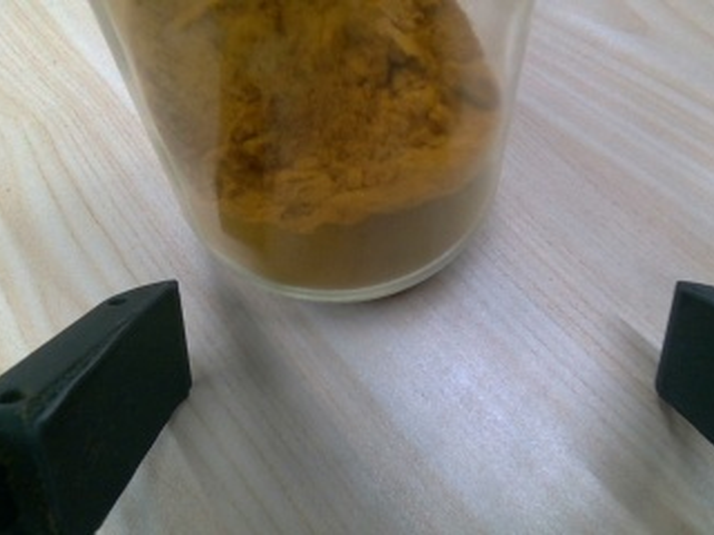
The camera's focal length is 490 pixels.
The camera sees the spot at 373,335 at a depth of 0.13 meters.
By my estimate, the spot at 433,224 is 0.11 meters from the camera.
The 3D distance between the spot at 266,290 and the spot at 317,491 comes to 0.05 meters.
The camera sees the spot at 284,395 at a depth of 0.12 meters.
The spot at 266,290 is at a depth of 0.13 meters.
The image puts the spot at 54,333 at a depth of 0.13 meters.
